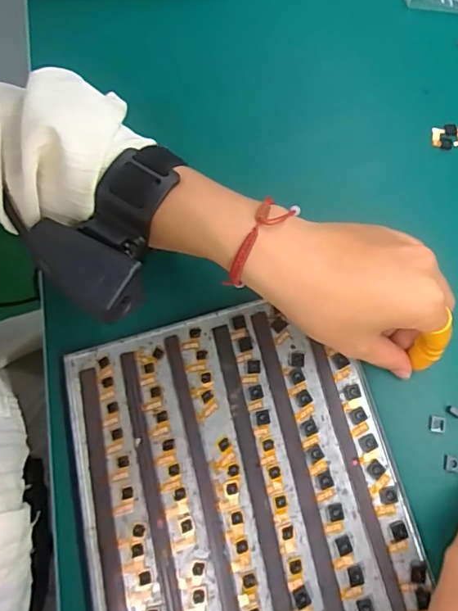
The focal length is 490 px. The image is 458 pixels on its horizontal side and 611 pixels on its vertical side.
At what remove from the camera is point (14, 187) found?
11.25 inches

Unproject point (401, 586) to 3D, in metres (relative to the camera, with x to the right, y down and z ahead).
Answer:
(0.099, 0.154, 0.297)

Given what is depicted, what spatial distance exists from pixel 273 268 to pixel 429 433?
0.153 m

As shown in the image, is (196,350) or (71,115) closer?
(71,115)

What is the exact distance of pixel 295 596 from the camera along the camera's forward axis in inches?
11.90

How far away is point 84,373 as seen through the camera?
1.129ft

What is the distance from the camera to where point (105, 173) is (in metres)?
0.270

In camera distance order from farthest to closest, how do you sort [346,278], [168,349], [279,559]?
[168,349] → [279,559] → [346,278]

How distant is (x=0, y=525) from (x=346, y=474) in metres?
0.180

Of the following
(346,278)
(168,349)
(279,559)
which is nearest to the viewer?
(346,278)

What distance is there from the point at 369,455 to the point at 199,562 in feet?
0.369

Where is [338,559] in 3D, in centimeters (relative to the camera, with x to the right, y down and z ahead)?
(6.5, 14.1, 30.4)

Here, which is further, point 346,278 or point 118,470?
point 118,470

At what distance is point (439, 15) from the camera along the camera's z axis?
374 millimetres

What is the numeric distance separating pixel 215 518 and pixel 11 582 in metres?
0.104

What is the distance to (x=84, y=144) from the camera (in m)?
0.268

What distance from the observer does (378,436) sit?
0.313 meters

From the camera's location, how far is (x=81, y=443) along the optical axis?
0.334 metres

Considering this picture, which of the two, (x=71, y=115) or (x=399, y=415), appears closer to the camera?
(x=71, y=115)

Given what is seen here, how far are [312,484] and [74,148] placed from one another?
235 mm

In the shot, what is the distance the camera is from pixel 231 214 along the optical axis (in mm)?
259

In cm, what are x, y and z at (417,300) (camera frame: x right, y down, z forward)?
(9.8, -0.3, 24.7)
